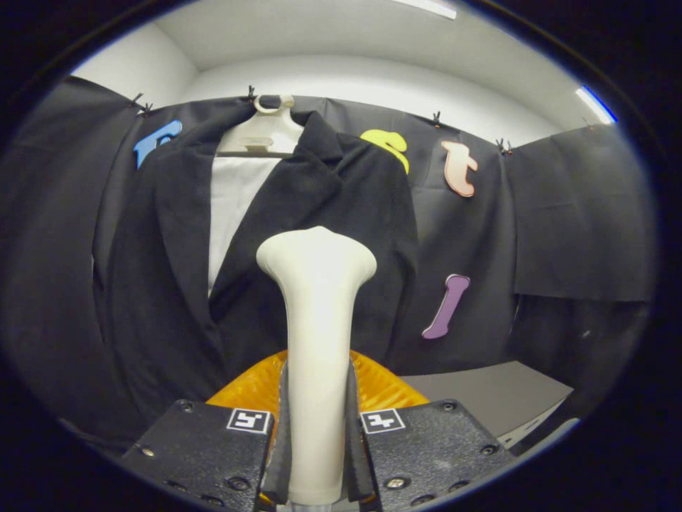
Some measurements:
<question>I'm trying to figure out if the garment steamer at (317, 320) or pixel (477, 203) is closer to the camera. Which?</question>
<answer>the garment steamer at (317, 320)</answer>
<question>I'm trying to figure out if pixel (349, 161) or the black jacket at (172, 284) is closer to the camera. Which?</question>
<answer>the black jacket at (172, 284)</answer>
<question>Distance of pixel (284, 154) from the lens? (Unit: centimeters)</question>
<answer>21.7 centimeters</answer>
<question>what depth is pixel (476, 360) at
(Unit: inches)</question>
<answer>28.9 inches</answer>
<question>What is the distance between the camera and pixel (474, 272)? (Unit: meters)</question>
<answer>0.747 meters</answer>
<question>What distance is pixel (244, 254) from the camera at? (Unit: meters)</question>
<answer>0.184 meters</answer>
